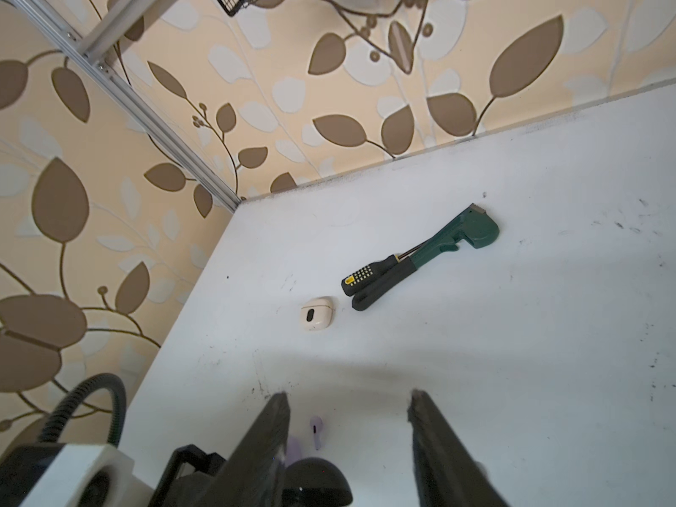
true distance pixel (492, 377) to the earbud near (316, 427): 21cm
pixel (309, 314) depth from viewpoint: 43cm
farther item, the earbud near (316, 427) vs pixel (167, 489): the earbud near (316, 427)
